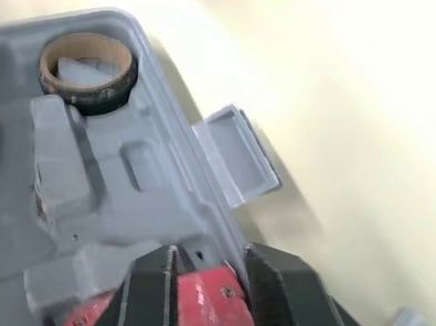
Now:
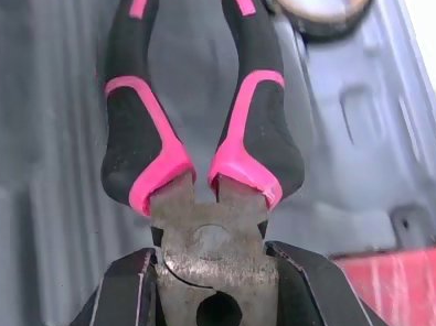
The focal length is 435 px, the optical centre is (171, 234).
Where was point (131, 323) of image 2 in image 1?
on the gripper
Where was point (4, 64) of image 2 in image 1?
out of view
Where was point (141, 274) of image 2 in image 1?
on the gripper
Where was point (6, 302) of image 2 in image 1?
out of view
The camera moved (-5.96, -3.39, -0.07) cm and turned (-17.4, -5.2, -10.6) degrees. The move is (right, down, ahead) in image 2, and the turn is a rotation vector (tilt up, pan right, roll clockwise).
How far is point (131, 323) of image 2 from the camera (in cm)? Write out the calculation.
In image 1: it moves with the camera, so can't triangulate
Estimated depth: about 6.6 cm
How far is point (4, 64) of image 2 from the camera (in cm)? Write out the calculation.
In image 1: out of view, so can't triangulate
Estimated depth: about 15.3 cm
